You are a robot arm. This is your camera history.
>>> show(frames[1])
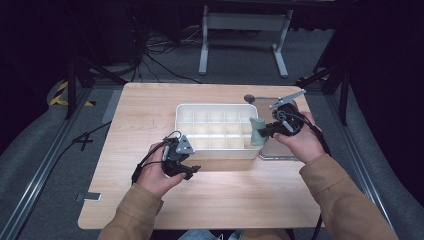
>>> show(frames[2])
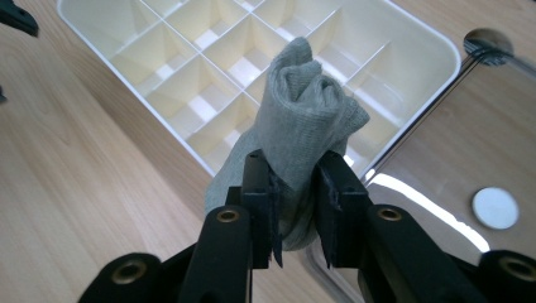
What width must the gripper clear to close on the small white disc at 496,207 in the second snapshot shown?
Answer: 38 millimeters
